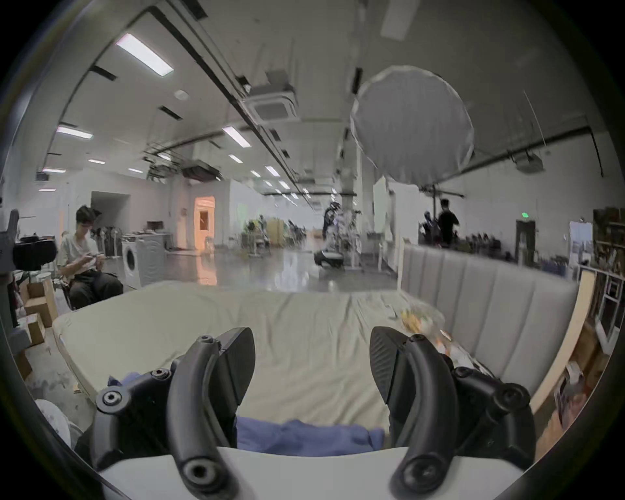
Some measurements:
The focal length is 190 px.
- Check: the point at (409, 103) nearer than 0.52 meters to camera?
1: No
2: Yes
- 1
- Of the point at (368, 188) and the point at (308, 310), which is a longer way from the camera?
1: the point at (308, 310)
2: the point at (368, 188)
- 2
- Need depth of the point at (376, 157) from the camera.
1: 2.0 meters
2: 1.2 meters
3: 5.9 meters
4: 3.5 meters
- 2
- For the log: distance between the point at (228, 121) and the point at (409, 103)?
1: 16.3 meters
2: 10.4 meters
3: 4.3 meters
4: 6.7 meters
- 4
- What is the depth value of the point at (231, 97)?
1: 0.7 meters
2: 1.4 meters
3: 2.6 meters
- 3
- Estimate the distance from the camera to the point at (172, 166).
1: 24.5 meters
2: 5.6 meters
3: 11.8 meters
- 2
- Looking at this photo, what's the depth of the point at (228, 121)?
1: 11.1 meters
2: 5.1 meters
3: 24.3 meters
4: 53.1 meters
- 2
